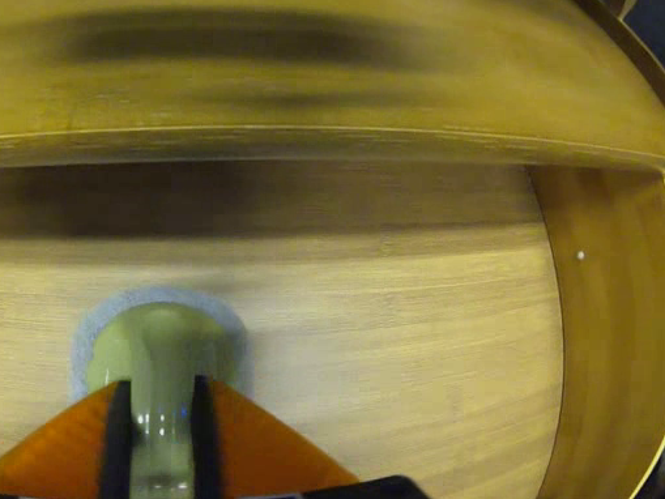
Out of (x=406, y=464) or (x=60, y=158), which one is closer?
(x=60, y=158)

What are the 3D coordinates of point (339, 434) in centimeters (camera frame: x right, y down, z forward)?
(1.1, 10.0, 19.0)

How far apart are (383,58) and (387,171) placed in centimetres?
13.8

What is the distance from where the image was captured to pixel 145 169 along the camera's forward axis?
202 millimetres

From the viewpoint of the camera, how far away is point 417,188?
0.253m

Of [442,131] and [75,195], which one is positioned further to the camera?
[75,195]

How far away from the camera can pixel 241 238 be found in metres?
0.206

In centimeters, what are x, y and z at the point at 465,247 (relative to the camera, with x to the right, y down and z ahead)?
(8.2, 0.0, 25.0)

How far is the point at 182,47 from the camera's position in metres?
0.094

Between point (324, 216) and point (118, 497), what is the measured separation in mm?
180

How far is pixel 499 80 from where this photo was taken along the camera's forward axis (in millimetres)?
127

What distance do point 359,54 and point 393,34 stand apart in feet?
0.069

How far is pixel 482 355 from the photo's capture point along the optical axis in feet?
0.759

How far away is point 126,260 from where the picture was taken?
7.20 inches

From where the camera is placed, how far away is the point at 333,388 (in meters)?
0.197

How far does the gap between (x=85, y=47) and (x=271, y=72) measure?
5.0 centimetres

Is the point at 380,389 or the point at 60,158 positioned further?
the point at 380,389
